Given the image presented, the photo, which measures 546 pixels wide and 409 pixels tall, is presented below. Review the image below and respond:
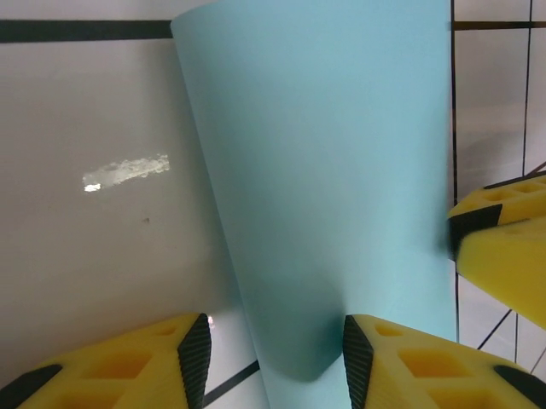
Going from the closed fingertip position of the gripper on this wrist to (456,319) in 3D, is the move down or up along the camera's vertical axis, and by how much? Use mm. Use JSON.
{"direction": "down", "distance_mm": 33}

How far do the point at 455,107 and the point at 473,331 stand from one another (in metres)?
0.14

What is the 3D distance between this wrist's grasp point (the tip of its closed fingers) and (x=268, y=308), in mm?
7

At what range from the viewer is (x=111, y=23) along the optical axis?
72mm

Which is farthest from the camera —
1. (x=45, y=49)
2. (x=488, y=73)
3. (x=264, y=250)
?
(x=488, y=73)

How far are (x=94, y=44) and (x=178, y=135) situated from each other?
25 mm

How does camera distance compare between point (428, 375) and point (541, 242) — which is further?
point (541, 242)

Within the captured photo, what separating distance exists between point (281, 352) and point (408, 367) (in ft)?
0.15

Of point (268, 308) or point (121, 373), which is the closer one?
point (121, 373)

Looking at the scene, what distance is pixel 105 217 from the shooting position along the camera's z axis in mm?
76

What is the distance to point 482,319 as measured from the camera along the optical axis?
8.82 inches

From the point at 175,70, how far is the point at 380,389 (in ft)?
0.27

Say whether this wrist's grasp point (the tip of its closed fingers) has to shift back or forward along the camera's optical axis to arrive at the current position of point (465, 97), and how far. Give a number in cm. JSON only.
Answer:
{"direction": "forward", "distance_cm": 7.7}

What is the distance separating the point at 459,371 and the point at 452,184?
13.2cm

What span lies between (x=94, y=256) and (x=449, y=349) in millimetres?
79

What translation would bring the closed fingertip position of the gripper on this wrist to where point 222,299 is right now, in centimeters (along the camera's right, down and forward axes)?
(-1.6, -0.7, 0.4)

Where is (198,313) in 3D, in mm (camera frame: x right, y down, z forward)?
(-19, 28, 88)

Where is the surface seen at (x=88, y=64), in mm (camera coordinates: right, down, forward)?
(-38, -30, 70)

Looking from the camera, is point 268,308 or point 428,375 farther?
point 268,308

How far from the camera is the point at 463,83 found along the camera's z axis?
0.551 ft

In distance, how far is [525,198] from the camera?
12.6 cm

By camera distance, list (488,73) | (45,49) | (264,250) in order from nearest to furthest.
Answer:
(45,49), (264,250), (488,73)

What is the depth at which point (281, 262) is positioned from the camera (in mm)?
93

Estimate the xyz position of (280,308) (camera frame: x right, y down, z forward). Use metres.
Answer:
(0.003, 0.029, 0.098)

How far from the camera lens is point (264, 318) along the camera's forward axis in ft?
0.33

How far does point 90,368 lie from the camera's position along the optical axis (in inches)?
2.48

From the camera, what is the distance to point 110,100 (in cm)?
7.3
